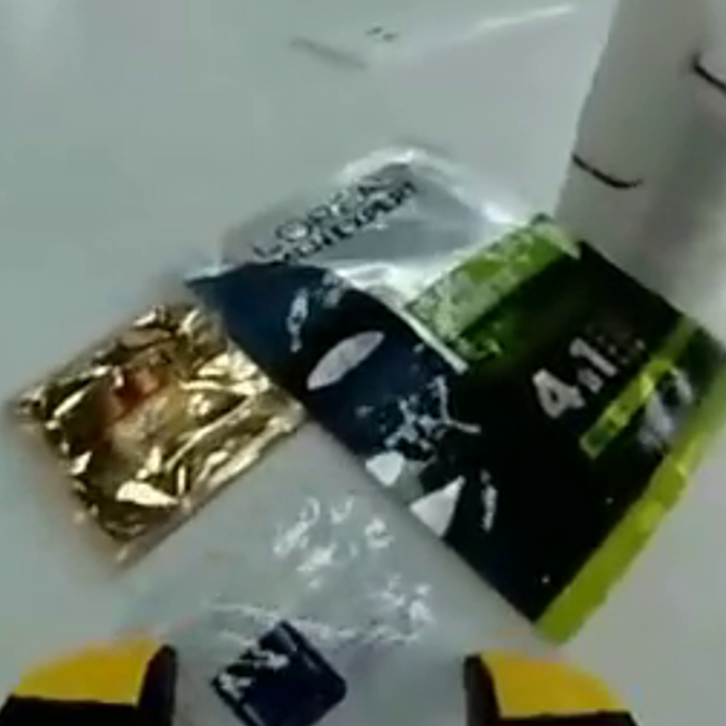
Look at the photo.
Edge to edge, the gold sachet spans 59 mm.
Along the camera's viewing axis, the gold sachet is 159 mm out.
